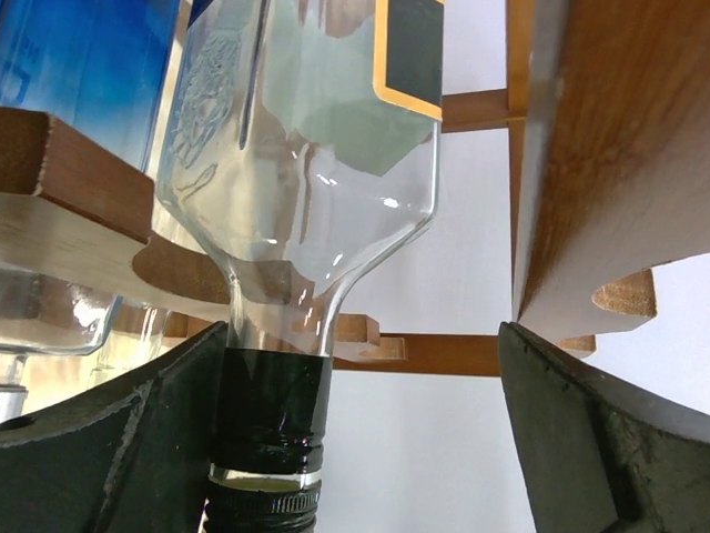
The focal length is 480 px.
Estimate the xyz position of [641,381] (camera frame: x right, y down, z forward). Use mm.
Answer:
(258, 103, 423)

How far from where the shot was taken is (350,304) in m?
0.49

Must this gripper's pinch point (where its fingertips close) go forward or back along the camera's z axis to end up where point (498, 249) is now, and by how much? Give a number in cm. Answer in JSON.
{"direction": "forward", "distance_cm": 30.7}

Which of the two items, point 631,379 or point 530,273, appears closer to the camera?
point 530,273

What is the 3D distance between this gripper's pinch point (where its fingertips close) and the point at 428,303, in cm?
33.5

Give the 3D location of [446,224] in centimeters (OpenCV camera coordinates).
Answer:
(9.0, -4.1, 47.0)

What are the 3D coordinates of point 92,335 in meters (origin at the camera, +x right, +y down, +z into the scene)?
(-0.091, 0.024, 0.166)

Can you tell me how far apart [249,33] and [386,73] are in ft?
0.11

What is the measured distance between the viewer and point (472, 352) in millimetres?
342

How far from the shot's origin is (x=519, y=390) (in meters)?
0.12

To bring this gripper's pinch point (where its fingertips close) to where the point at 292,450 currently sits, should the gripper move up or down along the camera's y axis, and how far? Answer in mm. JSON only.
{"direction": "down", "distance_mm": 22}

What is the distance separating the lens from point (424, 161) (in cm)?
11.8

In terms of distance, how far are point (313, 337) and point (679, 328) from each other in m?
0.42

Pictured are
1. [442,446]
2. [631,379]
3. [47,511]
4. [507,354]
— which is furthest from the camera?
[442,446]

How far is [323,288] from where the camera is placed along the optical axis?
0.370 ft

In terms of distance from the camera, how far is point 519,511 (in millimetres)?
454

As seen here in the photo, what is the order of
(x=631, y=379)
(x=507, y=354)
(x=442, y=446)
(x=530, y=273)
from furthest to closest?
(x=442, y=446) → (x=631, y=379) → (x=507, y=354) → (x=530, y=273)

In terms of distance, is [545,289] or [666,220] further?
[545,289]

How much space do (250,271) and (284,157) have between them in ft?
0.09

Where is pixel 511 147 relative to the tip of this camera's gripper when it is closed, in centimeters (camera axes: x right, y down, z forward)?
(12.1, -11.4, 22.7)

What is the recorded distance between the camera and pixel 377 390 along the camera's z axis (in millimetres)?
493

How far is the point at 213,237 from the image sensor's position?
11.2 centimetres

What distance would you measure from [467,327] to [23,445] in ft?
1.43

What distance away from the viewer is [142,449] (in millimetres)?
86

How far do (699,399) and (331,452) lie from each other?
0.35m

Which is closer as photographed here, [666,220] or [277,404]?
[666,220]

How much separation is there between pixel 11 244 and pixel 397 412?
43.5 cm
